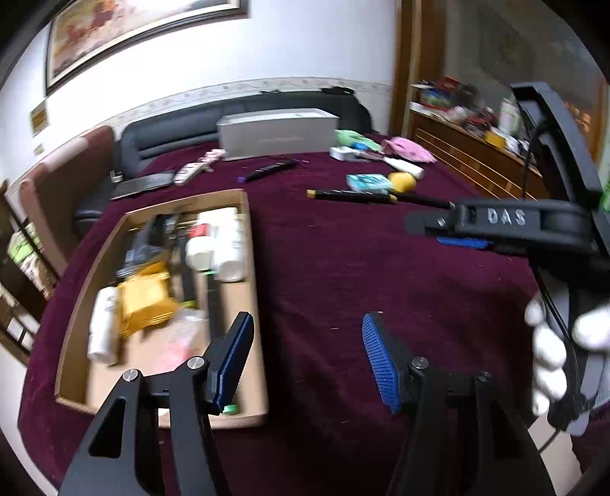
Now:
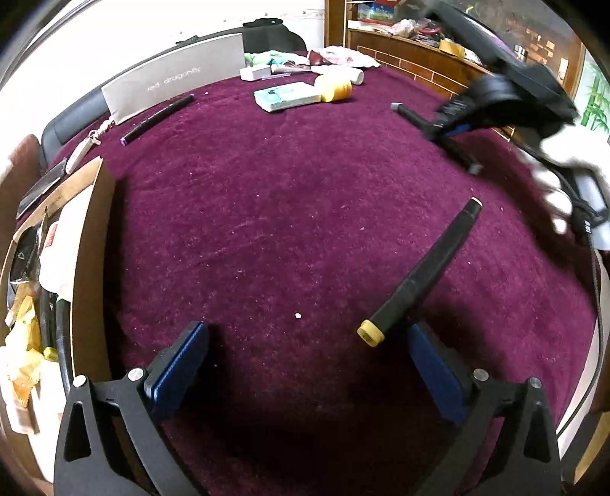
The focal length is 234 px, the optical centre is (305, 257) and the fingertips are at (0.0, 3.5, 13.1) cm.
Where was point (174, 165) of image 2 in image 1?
[295, 215]
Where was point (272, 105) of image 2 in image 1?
[361, 190]
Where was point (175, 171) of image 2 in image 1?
[297, 220]
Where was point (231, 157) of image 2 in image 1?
[338, 222]
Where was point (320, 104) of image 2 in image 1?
[393, 193]
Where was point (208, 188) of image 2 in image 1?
[325, 239]
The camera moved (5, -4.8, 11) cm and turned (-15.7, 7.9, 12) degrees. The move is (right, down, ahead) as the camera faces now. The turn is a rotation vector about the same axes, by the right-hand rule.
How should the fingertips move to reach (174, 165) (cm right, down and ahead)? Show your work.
Same point in image 1: (295, 215)
Lens distortion: too large to triangulate
Estimated depth ~ 18.9 cm
Right of the camera ~ -12.8 cm
Down from the camera ~ -9.0 cm
From the fingertips = (right, down, depth) - fingertips = (-12.8, -9.0, 18.9) - (0.0, 3.5, 13.1) = (-12.8, -12.5, 5.8) cm
Would the fingertips close on that exact spot? no
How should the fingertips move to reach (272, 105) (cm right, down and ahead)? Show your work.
Same point in image 1: (361, 190)
Lens distortion: too large to triangulate
Estimated depth ~ 22.7 cm
Right of the camera ~ -3.9 cm
Down from the camera ~ -17.6 cm
From the fingertips = (right, down, depth) - fingertips = (-3.9, -17.6, 22.7) - (0.0, 3.5, 13.1) = (-3.9, -21.1, 9.6) cm
Would the fingertips close on that exact spot? no
